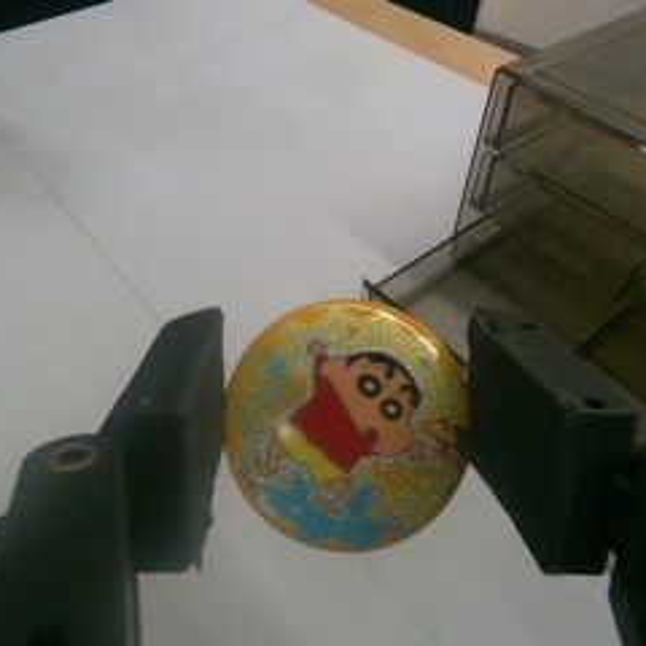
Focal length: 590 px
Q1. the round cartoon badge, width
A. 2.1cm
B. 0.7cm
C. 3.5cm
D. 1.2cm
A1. C.

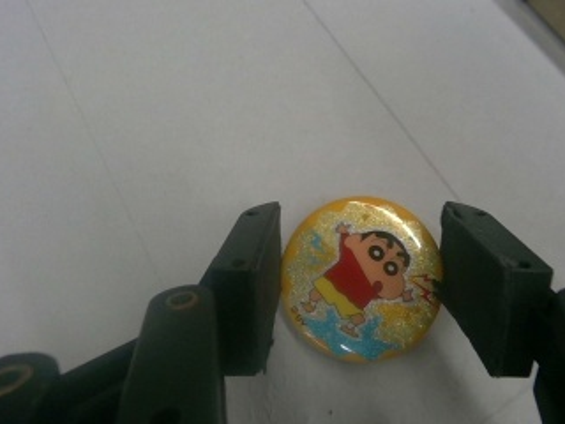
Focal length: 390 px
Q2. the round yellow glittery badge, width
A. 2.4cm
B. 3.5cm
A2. B.

